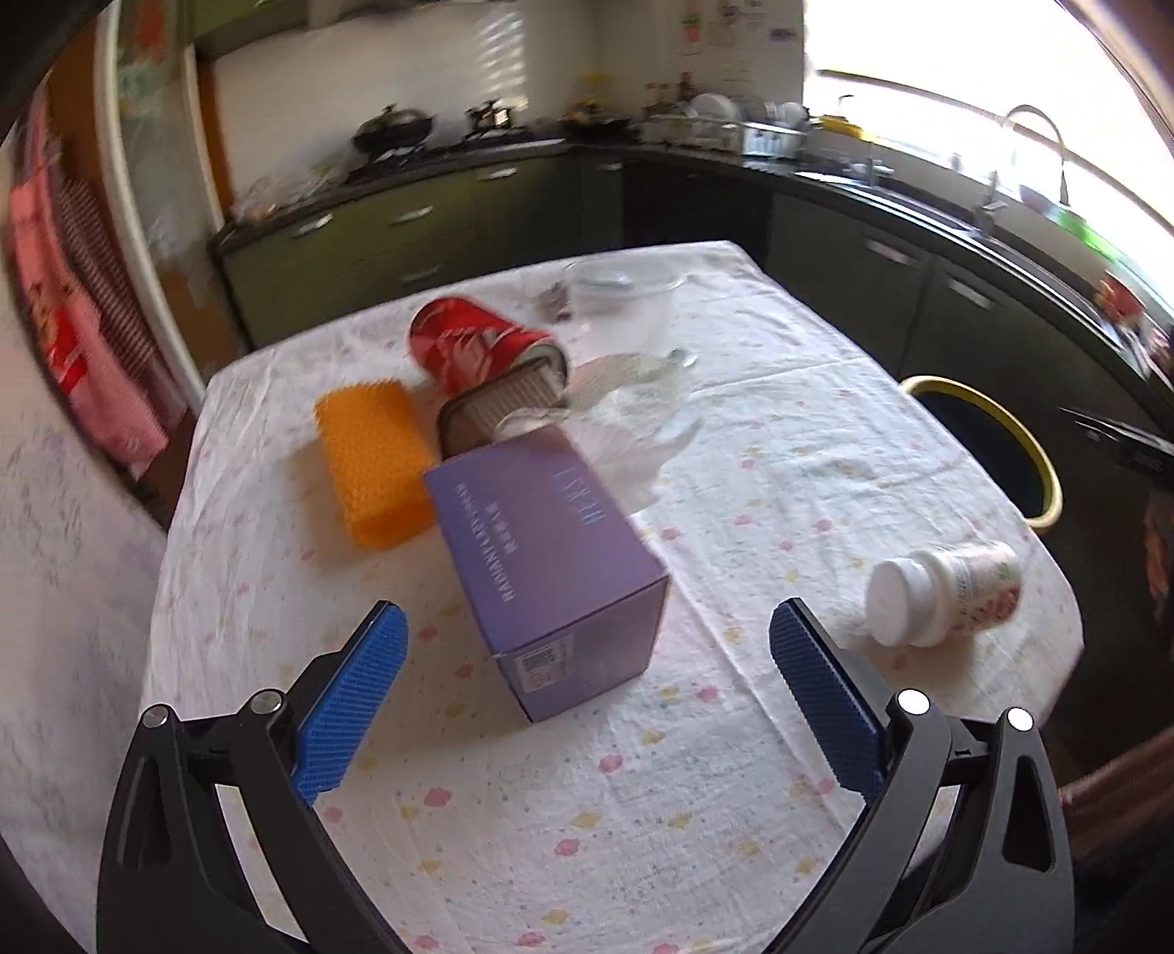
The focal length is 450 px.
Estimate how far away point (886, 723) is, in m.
0.059
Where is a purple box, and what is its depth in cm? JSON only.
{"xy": [564, 588], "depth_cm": 12.0}
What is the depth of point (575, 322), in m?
0.384
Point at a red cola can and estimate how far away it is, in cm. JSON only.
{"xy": [458, 339], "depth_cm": 26.3}
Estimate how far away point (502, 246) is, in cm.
143.4
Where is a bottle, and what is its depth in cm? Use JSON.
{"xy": [935, 594], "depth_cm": 14.3}
